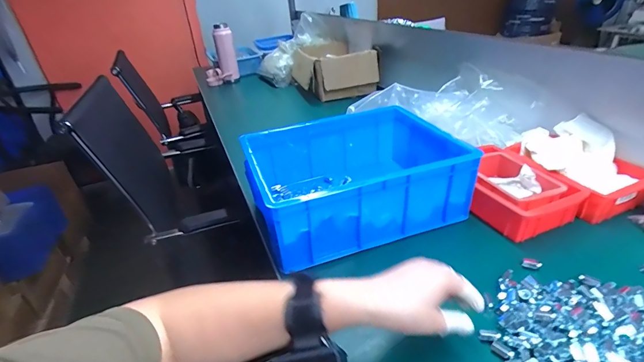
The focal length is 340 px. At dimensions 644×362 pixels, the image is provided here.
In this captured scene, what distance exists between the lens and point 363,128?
72.2 cm

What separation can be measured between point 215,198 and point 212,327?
1.280 m

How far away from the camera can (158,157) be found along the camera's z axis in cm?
121.1

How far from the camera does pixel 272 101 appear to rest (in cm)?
165.3

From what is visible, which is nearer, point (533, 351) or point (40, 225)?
point (533, 351)

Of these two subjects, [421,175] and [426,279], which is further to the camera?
[421,175]

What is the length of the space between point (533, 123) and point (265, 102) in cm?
120.6

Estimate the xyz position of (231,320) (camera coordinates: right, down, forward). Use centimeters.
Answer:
(-8.7, 13.4, 32.9)

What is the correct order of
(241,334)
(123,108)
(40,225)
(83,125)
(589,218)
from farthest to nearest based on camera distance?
(40,225) → (123,108) → (83,125) → (589,218) → (241,334)

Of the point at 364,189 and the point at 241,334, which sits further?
the point at 364,189

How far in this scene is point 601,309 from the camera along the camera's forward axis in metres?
0.387

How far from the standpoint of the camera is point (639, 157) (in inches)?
21.60

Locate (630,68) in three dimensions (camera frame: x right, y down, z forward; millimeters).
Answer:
(498, -182, 551)

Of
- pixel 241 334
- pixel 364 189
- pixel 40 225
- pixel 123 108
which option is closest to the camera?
pixel 241 334

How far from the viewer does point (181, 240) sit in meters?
1.835

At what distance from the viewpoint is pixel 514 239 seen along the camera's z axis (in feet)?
1.719

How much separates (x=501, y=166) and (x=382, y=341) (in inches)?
16.97

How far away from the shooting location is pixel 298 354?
1.074 feet

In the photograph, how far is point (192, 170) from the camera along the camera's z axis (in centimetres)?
155.8

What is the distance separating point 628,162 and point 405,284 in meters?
0.487

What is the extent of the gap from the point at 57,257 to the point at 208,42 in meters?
1.655

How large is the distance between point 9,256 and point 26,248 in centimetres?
5.0

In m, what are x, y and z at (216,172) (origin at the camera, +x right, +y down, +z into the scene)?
(-0.488, -0.041, 1.584)
